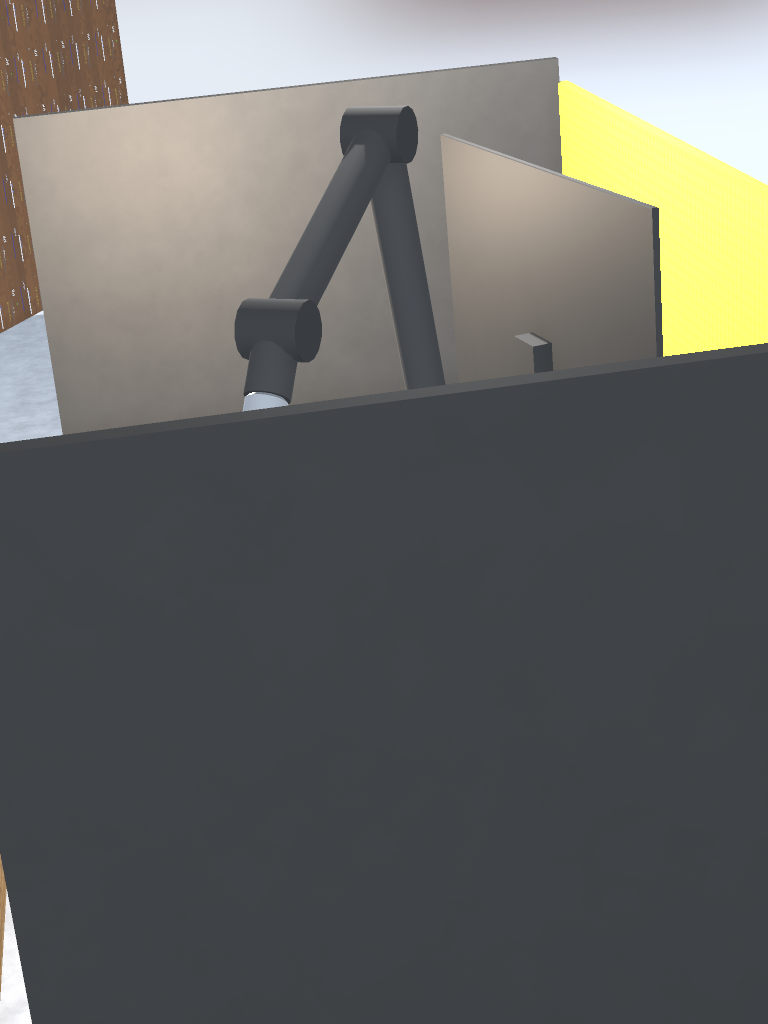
Pixel 627,351 or pixel 481,670, which one's closer?
Answer:
pixel 481,670
distance camera pixel 183,646
Round it. Spell it out.
Answer:
one hundred twenty-three centimetres
Measure pixel 627,351 to pixel 481,670, straight line. Round it. Spell it out.
Answer:
eighty-three centimetres
the depth at pixel 682,682? Round it. Spell it out.
Answer:
one hundred thirty centimetres
Please compute the straight-line distance between pixel 183,646 and pixel 682,682. Round it. Spell it out.
Answer:
thirty-five centimetres
Is it the case that pixel 414,228 is closer to the camera than pixel 489,417? True or false?
Answer:
false
depth from camera for pixel 509,249
Round it. Spell it out.
Answer:
two hundred twenty-seven centimetres
